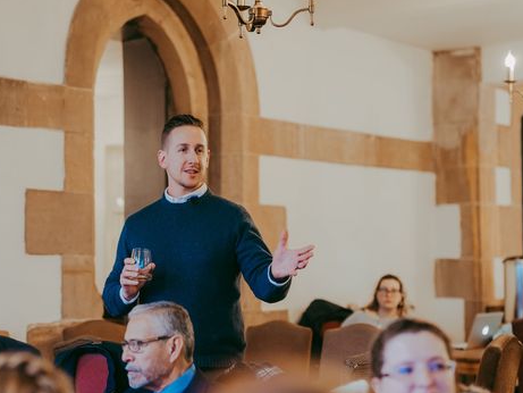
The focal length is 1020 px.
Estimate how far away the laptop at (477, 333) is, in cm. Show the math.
Edge pixels: (455, 347), (502, 312)
Physical span: about 41.0 cm
Span in pixels = sqrt((502 - 455)^2 + (347 - 312)^2) = 59 px
Depth = focal length * physical span / span in pixels = 1020 * 41.0 / 59 = 708.8 cm
